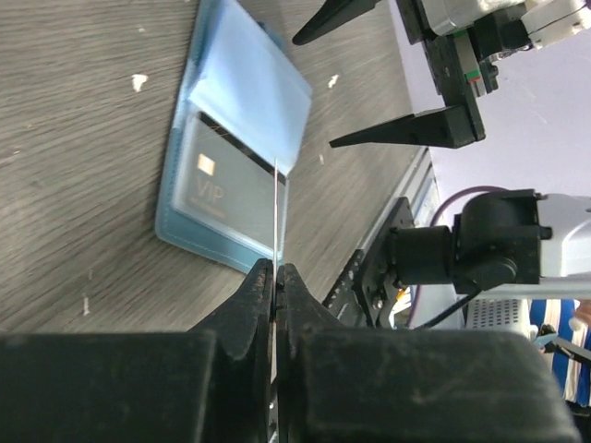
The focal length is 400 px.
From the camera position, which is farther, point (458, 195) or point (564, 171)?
point (458, 195)

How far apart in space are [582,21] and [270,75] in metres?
0.176

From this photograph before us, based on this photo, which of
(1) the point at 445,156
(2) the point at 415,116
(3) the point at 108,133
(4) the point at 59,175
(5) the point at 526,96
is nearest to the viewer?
(4) the point at 59,175

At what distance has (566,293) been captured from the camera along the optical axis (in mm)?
644

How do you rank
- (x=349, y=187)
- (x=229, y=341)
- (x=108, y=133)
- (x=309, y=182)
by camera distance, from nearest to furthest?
(x=229, y=341), (x=108, y=133), (x=309, y=182), (x=349, y=187)

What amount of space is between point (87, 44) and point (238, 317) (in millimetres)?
144

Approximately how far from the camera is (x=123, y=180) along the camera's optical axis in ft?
0.572

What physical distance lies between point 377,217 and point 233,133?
0.850 feet

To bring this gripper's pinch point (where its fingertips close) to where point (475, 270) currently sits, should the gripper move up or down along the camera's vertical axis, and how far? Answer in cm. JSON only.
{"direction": "down", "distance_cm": 2.6}

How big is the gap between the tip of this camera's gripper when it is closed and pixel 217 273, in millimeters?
80

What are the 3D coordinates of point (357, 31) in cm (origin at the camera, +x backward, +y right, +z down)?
(-45.5, 7.0, -21.5)

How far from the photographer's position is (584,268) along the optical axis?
34.8cm

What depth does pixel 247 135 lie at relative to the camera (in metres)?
0.235

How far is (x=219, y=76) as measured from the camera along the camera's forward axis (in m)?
0.216

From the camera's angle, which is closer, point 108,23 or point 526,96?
point 108,23

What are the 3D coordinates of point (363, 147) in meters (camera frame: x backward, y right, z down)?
(-0.433, 0.072, -0.080)

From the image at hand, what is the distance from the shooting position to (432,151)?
27.54 inches

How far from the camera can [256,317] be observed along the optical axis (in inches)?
3.59

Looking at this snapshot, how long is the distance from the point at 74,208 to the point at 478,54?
8.25 inches

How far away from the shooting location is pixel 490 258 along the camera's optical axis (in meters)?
0.359

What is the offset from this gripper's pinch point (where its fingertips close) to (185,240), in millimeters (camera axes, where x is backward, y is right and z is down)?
(-42, -45, -10)

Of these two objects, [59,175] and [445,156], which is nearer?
[59,175]

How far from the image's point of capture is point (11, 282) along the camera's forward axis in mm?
132

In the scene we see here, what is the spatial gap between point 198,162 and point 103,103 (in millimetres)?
51

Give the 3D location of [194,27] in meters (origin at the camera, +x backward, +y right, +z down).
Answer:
(-0.223, -0.057, -0.110)

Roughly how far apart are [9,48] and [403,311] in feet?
1.415

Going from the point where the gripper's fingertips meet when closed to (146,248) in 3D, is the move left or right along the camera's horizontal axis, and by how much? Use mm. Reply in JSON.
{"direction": "left", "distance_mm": 60}
